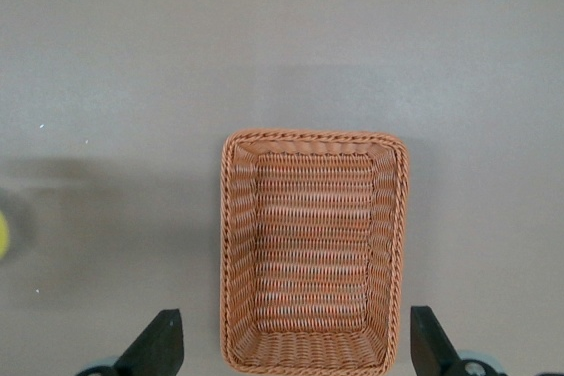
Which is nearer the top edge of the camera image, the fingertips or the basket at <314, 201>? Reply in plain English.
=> The basket at <314, 201> is closer to the top edge than the fingertips.
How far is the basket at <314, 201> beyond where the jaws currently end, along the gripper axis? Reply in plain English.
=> For the fingertips to be even with the basket at <314, 201>, the arm must advance 15.8 inches.
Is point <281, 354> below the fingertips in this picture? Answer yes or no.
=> Yes.
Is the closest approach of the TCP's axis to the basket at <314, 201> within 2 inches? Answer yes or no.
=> Yes.
